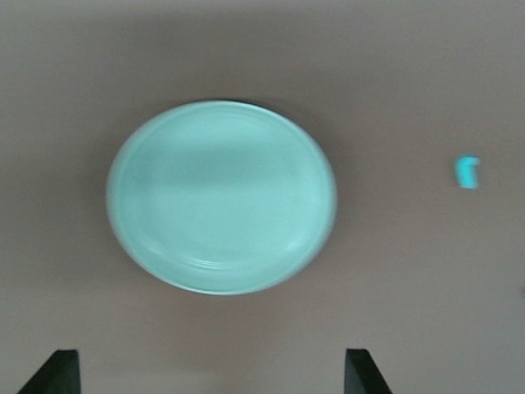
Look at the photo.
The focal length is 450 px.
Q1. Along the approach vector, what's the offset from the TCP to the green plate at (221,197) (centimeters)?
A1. About 26.8 cm.

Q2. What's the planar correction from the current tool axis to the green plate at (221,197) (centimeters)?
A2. 1.0 cm to the left, then 3.1 cm up.

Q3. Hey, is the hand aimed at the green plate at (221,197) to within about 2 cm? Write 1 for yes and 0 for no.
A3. 0

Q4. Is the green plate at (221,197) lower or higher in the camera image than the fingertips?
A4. Higher.

